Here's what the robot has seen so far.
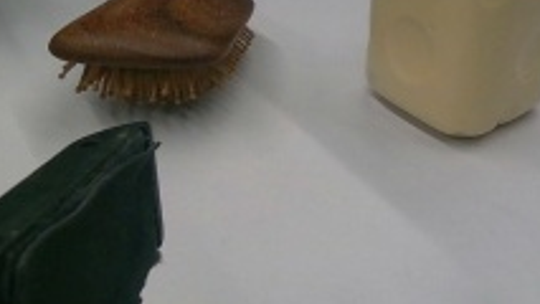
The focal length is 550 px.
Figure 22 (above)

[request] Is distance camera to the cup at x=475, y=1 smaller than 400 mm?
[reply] yes
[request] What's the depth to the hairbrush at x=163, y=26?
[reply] 258 mm
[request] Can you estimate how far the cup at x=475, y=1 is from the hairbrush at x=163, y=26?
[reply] 140 mm
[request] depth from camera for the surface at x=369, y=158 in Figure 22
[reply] 258 mm
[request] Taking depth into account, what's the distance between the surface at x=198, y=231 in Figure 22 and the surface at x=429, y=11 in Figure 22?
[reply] 136 mm
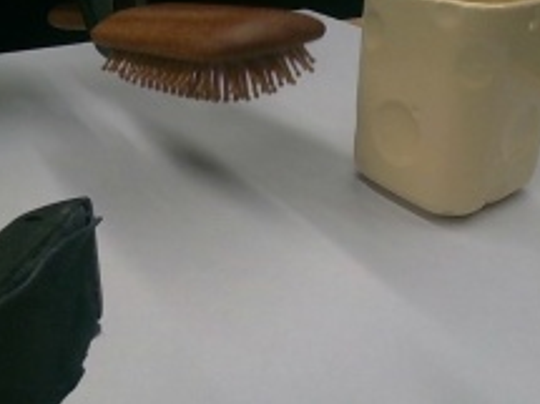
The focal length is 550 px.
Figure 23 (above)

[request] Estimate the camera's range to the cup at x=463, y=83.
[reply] 235 mm
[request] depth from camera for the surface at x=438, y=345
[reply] 208 mm
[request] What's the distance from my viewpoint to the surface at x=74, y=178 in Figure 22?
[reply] 76 mm
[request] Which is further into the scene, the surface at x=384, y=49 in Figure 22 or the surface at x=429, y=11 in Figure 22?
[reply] the surface at x=384, y=49 in Figure 22
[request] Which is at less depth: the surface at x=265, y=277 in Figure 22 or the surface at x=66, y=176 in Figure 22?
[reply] the surface at x=66, y=176 in Figure 22
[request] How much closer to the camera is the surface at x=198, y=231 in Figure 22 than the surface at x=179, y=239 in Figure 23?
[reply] 47 mm
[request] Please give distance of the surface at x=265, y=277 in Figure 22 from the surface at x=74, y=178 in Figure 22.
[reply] 136 mm
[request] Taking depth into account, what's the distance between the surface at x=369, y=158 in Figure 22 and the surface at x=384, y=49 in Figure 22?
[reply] 59 mm
